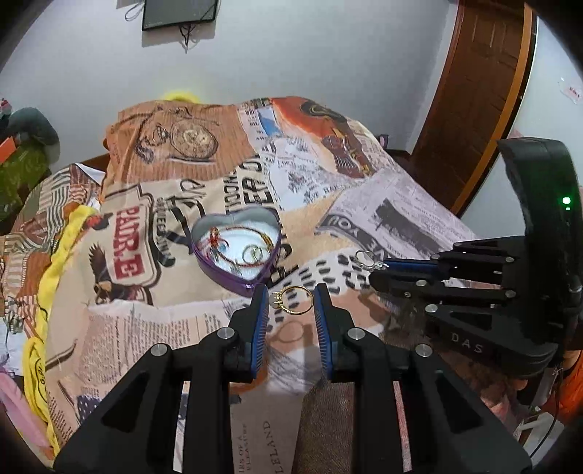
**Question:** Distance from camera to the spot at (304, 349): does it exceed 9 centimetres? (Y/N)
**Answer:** Y

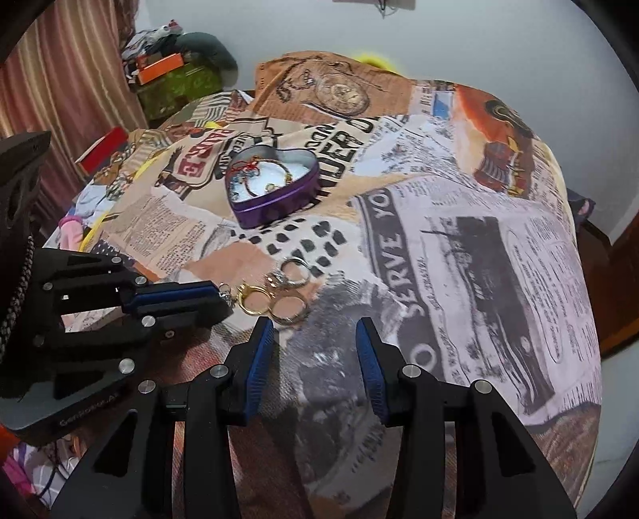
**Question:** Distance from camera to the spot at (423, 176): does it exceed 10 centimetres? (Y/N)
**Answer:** Y

